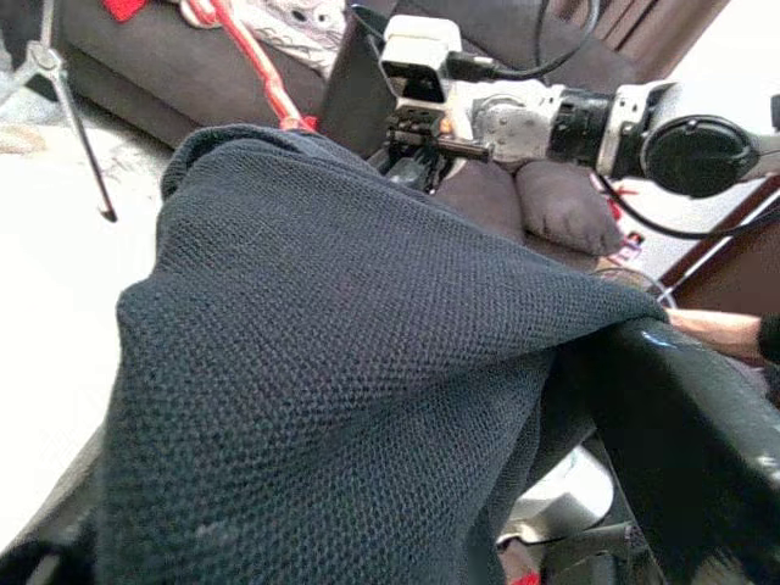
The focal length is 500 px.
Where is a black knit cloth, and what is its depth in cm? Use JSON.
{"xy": [323, 419], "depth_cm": 5.5}
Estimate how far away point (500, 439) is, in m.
0.072
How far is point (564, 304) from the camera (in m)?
0.075
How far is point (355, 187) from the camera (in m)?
0.081
